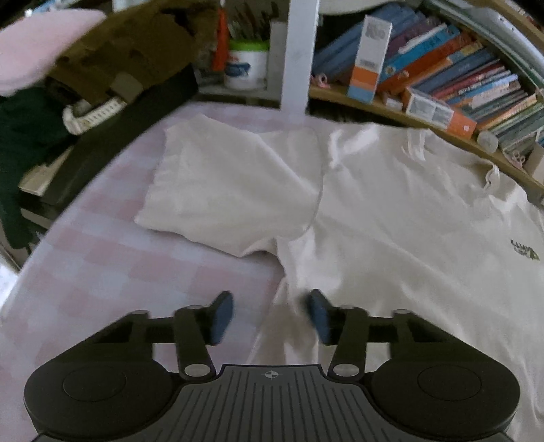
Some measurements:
Input: Looking at this photo, would you say point (269,112) is nearer to the camera than the pink checked cover at pixel (102,272)? Reply YES or NO.
Output: NO.
Input: How far into the scene is the cream T-shirt at pixel (391,221), counting from the camera? Round it. Write numbers in words.
Output: Twenty-three centimetres.
Input: When you look at this picture and think about how far things are from the camera, which would you say is nearer, point (129,101) or point (383,338)?
Output: Point (383,338).
Input: Depth check: which is nearer the camera, point (385,277) or point (74,198)?
Output: Point (385,277).
Input: how far away is the pink checked cover at pixel (102,272) from point (385,277)
Round it. Write numbers in words.
Output: Twenty-three centimetres.
